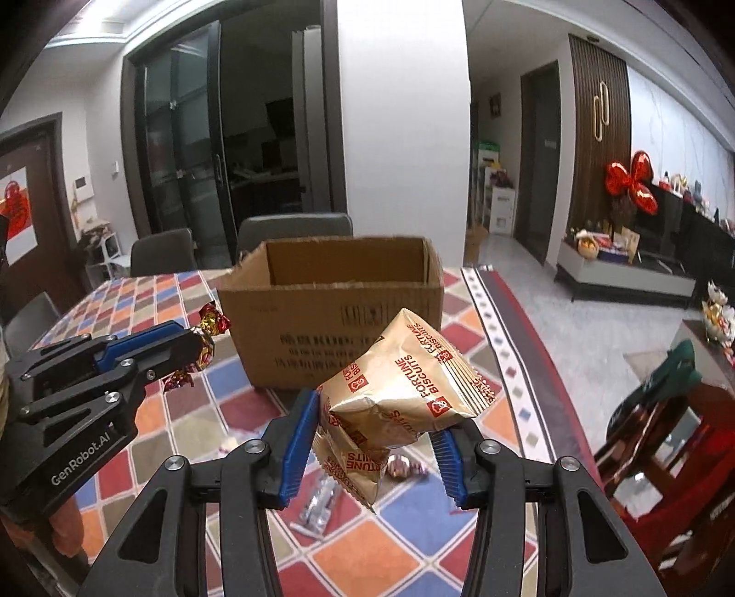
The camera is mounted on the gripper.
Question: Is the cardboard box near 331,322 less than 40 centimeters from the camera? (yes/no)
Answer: yes

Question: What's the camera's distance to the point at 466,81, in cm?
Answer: 90.2 centimeters

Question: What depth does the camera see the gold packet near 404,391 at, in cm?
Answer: 9.1 centimeters

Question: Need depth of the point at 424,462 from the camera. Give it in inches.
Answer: 10.0 inches

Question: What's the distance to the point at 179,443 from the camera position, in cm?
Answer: 26.3 centimeters

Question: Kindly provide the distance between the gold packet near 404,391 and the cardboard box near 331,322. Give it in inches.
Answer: 7.4 inches

